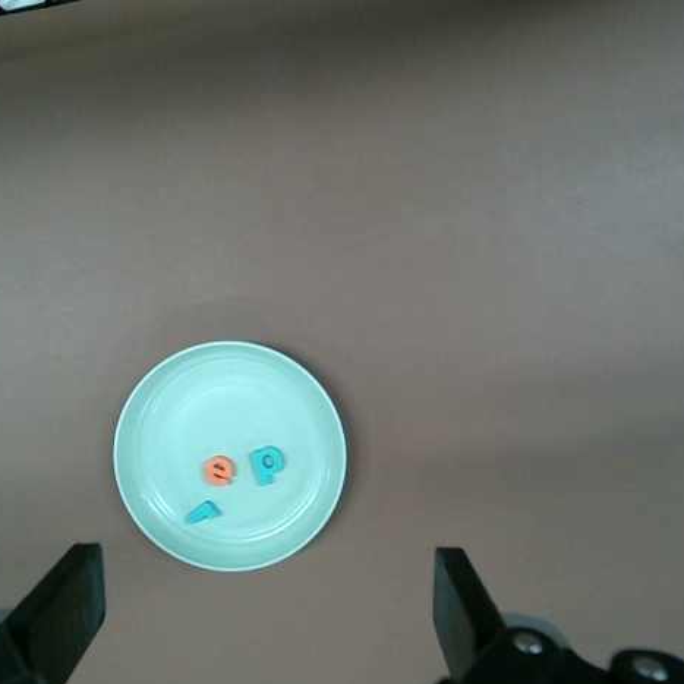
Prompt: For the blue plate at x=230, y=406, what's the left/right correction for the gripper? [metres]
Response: left 0.057

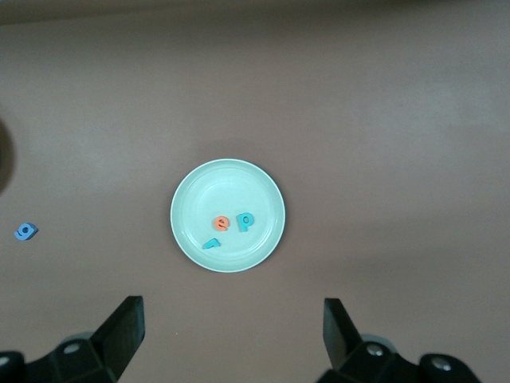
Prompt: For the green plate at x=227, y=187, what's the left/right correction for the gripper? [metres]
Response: left 0.038

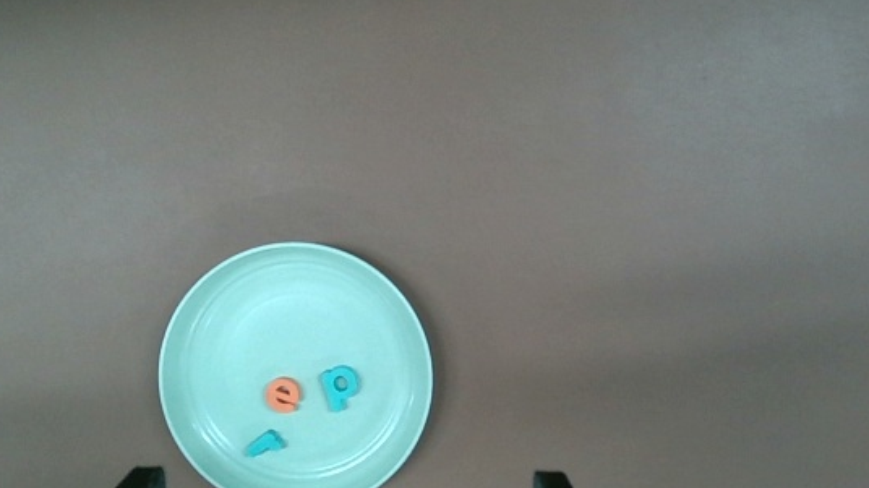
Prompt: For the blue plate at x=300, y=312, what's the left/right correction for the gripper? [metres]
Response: left 0.058

